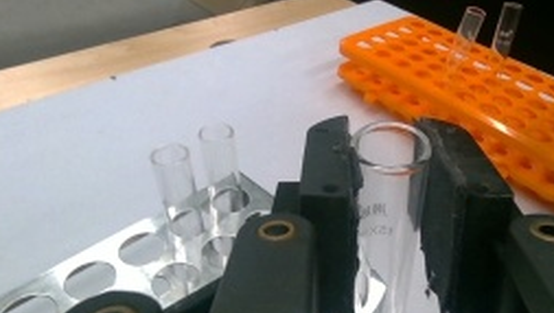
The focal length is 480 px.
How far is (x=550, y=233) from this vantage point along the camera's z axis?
6.9 centimetres

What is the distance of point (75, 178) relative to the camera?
34.7 centimetres

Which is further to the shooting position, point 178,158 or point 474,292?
point 178,158

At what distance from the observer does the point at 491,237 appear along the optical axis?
0.248 ft

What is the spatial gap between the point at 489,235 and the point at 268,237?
3.7cm

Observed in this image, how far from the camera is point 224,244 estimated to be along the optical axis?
0.21 metres

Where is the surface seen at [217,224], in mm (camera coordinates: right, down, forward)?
(-26, 31, 220)

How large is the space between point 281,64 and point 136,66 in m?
0.15

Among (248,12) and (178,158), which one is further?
(248,12)

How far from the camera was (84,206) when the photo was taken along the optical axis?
0.33 metres

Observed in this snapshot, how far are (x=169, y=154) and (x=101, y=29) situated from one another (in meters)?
1.92

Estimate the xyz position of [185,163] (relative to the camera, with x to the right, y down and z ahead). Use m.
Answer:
(-0.036, 0.003, 0.197)

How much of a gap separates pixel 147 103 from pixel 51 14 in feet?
5.02

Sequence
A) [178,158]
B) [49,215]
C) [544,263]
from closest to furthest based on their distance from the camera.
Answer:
[544,263] → [178,158] → [49,215]

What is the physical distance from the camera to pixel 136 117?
408 mm

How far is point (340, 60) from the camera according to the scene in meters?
0.51

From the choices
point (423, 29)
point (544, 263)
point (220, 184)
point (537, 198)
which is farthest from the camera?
point (423, 29)

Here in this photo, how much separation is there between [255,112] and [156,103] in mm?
84

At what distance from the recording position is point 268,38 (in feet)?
1.77

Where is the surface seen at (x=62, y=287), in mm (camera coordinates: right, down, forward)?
(-81, 50, 191)

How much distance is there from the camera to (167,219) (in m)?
0.22

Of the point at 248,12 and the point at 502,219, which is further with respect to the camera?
the point at 248,12

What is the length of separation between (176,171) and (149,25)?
2.03 meters
